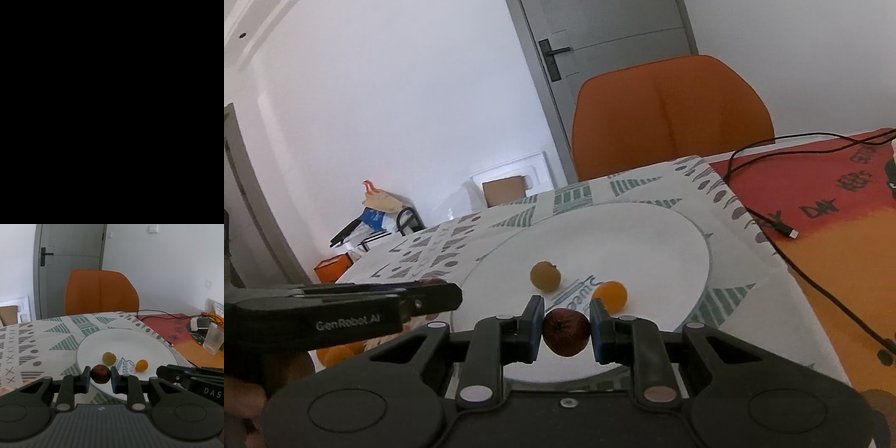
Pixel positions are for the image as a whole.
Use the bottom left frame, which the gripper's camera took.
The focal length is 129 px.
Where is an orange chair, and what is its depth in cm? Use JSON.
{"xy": [101, 293], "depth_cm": 73.2}
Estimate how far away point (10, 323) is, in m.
1.267
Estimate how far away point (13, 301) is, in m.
1.209
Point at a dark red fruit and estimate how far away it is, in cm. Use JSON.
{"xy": [100, 374], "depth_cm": 13.0}
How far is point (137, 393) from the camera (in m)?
0.075
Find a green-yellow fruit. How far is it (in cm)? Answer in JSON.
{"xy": [109, 358], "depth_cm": 25.1}
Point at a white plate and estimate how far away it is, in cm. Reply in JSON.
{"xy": [119, 341], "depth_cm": 30.8}
